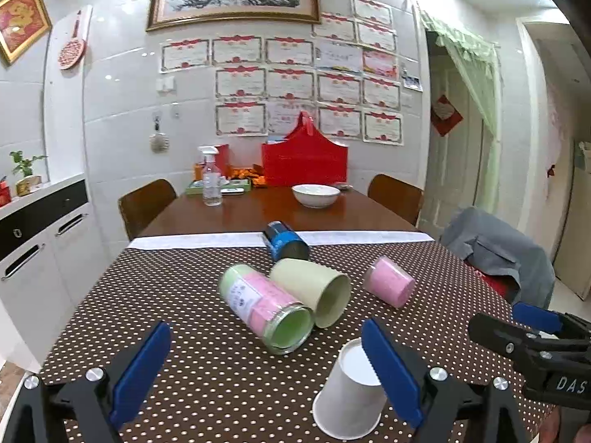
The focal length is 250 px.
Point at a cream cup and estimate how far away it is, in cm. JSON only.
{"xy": [314, 289], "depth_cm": 31.1}
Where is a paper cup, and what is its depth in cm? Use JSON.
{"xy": [349, 392], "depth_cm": 17.0}
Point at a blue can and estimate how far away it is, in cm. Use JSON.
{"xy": [285, 242], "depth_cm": 45.2}
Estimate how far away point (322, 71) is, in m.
1.105
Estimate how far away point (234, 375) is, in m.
0.268
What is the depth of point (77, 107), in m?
1.037
